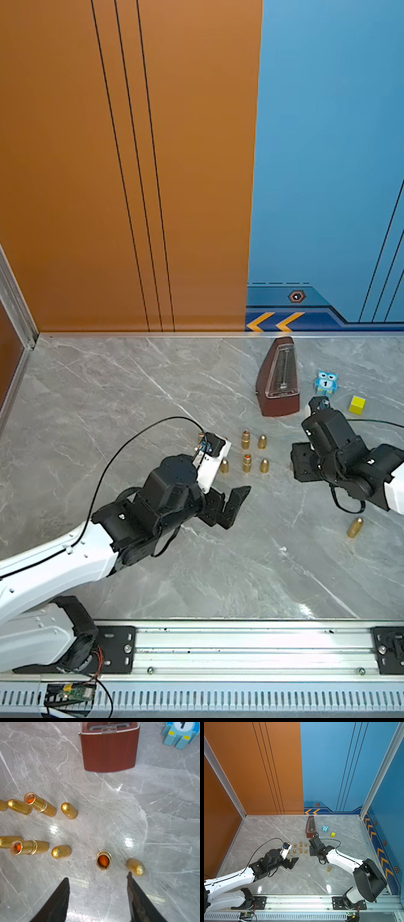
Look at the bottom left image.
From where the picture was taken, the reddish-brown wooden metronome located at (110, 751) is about 17.7 centimetres away.
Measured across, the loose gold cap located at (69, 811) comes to 1.8 centimetres.
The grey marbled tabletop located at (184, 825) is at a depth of 17.6 centimetres.
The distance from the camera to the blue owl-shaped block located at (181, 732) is 19.0 centimetres.
